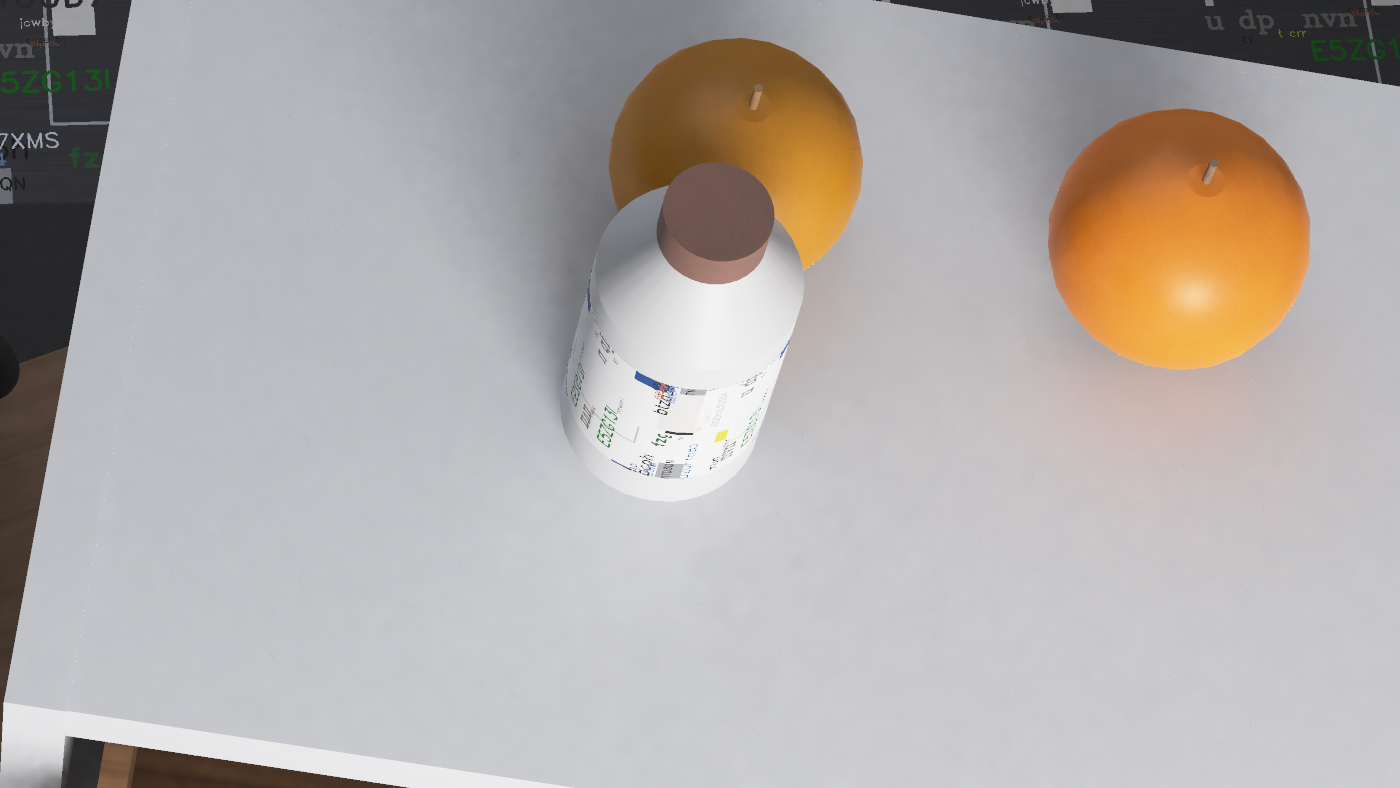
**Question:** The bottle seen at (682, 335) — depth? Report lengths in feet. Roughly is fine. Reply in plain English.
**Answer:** The camera is 5ft from the bottle seen at (682, 335).

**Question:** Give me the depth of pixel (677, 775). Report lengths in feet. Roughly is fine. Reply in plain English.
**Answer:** Close to 5ft.

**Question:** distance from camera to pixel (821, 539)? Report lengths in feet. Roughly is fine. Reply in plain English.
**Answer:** Roughly 5ft.

